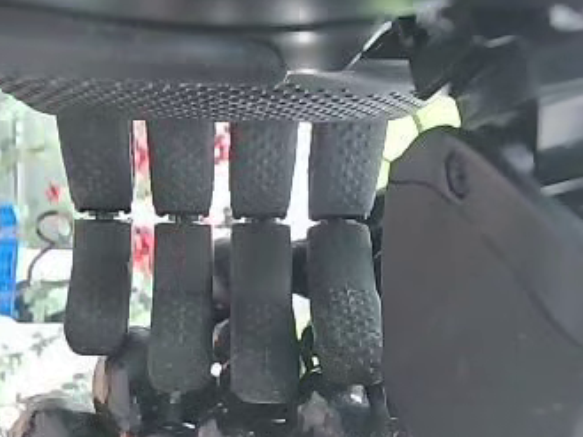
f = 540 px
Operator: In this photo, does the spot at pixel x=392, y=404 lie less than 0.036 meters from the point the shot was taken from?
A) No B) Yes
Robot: A
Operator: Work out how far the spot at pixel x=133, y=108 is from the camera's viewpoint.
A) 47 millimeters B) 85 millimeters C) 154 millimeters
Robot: B
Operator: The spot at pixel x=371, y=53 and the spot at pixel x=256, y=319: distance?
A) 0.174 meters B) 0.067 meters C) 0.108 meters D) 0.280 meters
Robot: B
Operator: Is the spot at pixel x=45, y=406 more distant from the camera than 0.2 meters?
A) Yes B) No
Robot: B
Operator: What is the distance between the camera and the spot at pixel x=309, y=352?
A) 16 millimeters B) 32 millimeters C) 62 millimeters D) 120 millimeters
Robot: D
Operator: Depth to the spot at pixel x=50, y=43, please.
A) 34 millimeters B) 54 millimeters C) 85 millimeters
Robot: B
